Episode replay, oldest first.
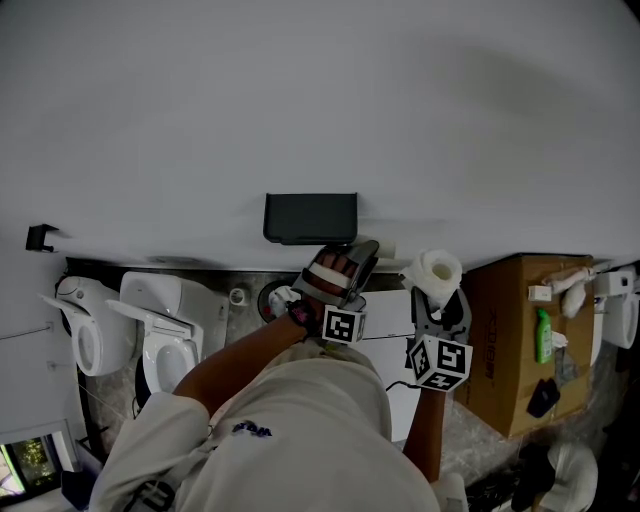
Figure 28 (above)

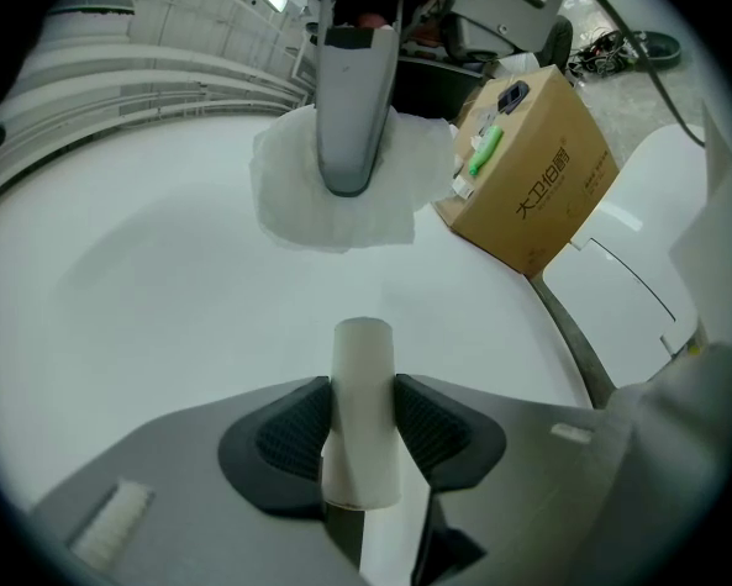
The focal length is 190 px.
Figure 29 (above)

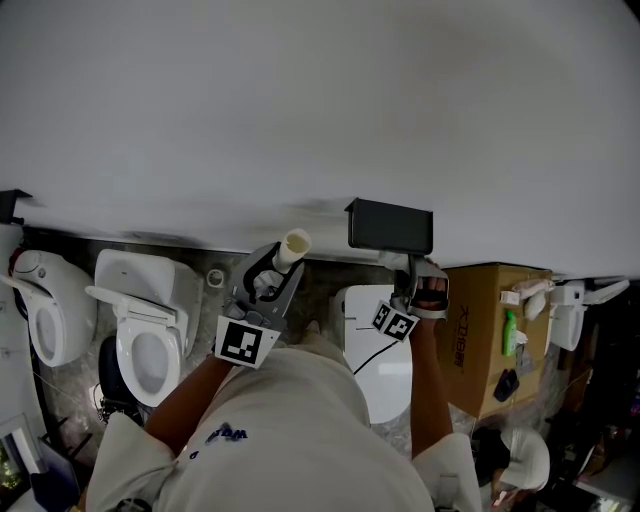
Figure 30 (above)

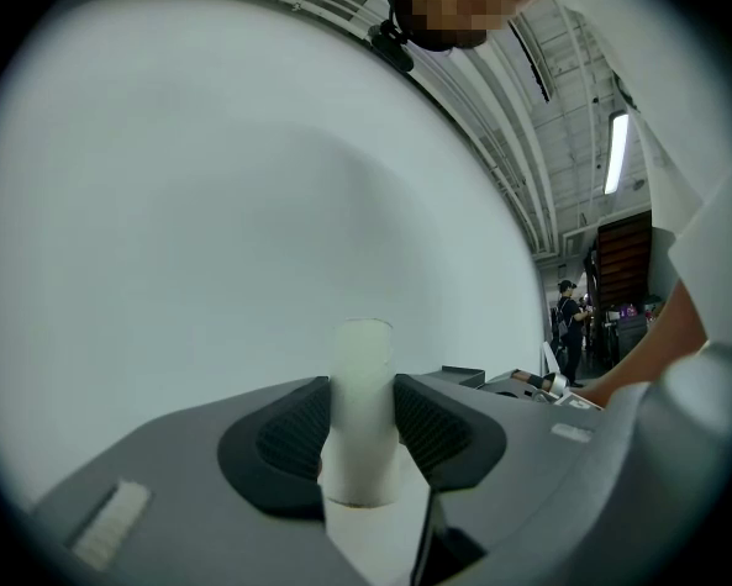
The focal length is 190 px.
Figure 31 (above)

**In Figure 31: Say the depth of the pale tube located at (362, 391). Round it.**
I'd say 10 cm.

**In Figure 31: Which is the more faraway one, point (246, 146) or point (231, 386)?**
The more distant is point (246, 146).

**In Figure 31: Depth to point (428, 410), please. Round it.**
The camera is 8 cm from point (428, 410).

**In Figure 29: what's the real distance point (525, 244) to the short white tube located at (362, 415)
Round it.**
I'd say 94 cm.

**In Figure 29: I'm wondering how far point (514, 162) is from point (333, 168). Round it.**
Close to 76 cm.

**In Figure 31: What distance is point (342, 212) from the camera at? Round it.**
That's 26 cm.

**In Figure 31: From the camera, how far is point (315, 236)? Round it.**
Estimated at 23 cm.

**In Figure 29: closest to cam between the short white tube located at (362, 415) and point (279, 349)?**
the short white tube located at (362, 415)

